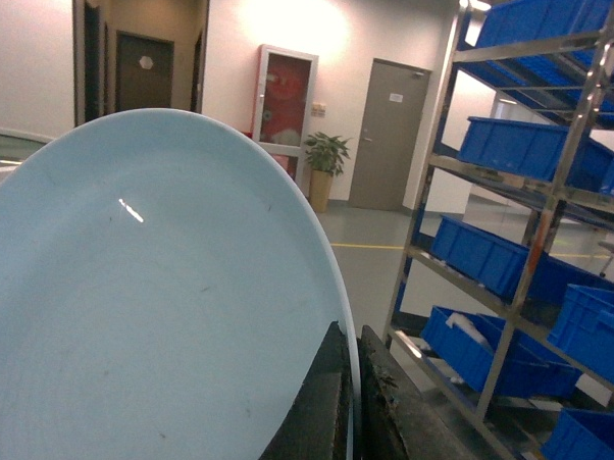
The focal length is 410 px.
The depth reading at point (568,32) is 4.3 feet.
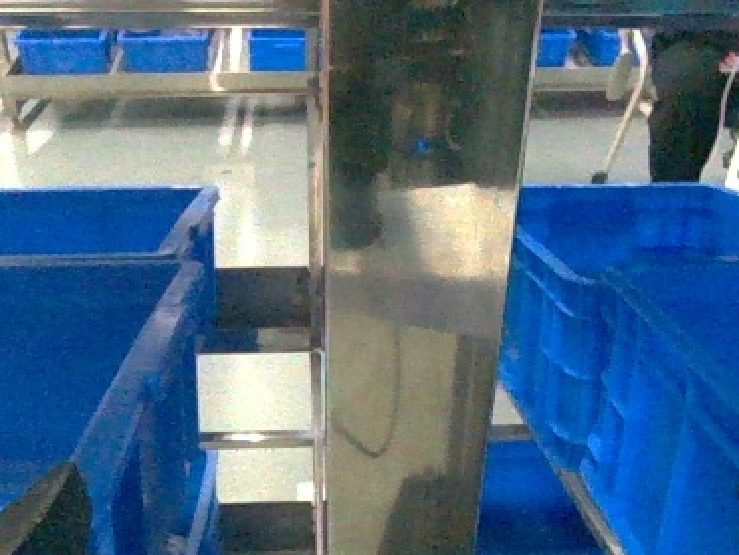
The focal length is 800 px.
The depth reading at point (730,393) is 1.3 feet.
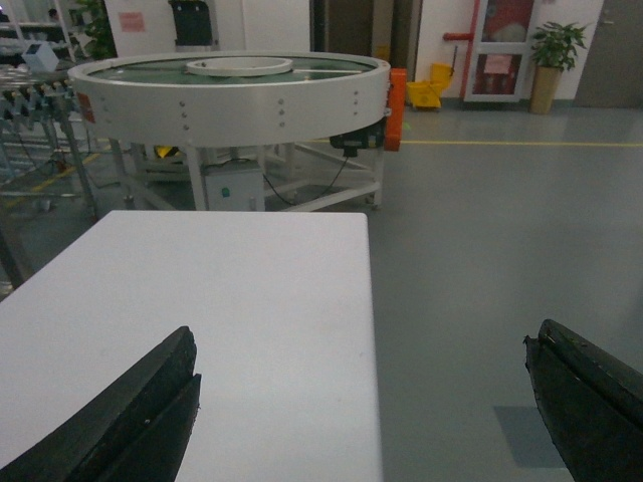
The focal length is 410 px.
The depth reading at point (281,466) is 1.1 feet.
